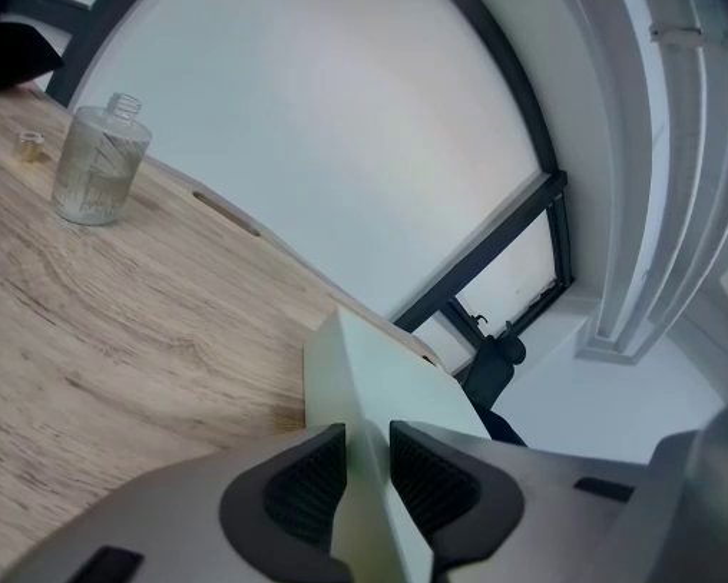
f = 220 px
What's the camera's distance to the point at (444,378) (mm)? 261
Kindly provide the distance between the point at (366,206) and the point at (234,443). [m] 0.771
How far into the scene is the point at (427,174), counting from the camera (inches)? 29.2
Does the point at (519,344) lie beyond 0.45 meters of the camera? Yes.
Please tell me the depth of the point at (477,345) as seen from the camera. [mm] 1308
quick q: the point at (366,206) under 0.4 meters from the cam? No.
